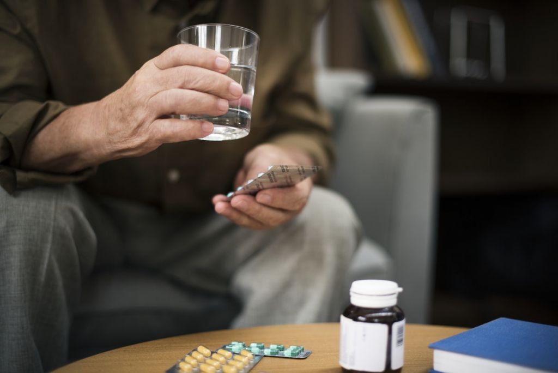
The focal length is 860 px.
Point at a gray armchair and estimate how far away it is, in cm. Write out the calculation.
Location: (388, 181)
Edge pixels: (361, 72), (419, 322)
Span in the image = √((419 − 361)² + (322 − 72)²) = 257 px
Physical span ≈ 38.5 cm
Distance from the camera = focal length × physical span / span in the image = 860 × 38.5 / 257 = 128.8 cm
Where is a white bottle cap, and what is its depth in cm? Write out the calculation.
Location: (374, 293)
Edge pixels: (350, 294), (402, 290)
Span in the image = √((402 − 350)² + (294 − 290)²) = 52 px
Physical span ≈ 3.7 cm
Distance from the camera = focal length × physical span / span in the image = 860 × 3.7 / 52 = 61.2 cm
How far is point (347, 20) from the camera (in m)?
1.670
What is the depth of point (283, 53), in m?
1.051
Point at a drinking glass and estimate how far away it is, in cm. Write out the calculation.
Location: (237, 71)
Edge pixels: (222, 24), (236, 137)
Span in the image = √((236 − 222)² + (137 − 24)²) = 114 px
Physical span ≈ 9.7 cm
Distance from the camera = focal length × physical span / span in the image = 860 × 9.7 / 114 = 73.2 cm
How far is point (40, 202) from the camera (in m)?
0.798
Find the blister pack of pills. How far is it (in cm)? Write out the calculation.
Location: (276, 178)
Edge pixels: (226, 194), (319, 166)
Span in the image = √((319 − 226)² + (194 − 166)²) = 97 px
Physical span ≈ 8.6 cm
Distance from the camera = focal length × physical span / span in the image = 860 × 8.6 / 97 = 76.2 cm
